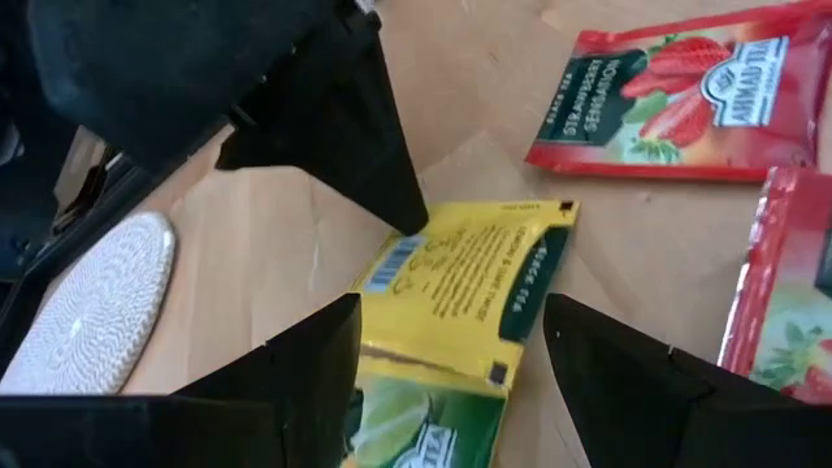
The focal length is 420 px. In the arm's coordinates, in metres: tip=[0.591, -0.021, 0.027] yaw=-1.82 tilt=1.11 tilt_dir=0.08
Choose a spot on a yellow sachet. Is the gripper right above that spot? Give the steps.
Yellow sachet: at (469, 281)
Spot straight below the gripper: (491, 337)
Gap right in the picture: about -0.005 m
Gap up in the picture: about 0.021 m
Picture right, in the arm's axes = (cos(yaw), sin(yaw)) = (cos(-1.82), sin(-1.82)) = (-0.247, -0.969)
Picture up, in the arm's axes = (-sin(yaw), cos(yaw)) = (0.969, -0.247)
Move = gap right * picture right + gap up * picture up = -0.005 * (-0.247, -0.969) + 0.021 * (0.969, -0.247) = (0.022, 0.000) m
Goal = tip + move = (0.591, -0.021) + (0.022, 0.000) = (0.613, -0.021) m
Distance to move = sqrt(0.022^2 + 0.000^2) = 0.022 m
Lined up (within 0.02 m)? 0.022 >= 0.02, so no
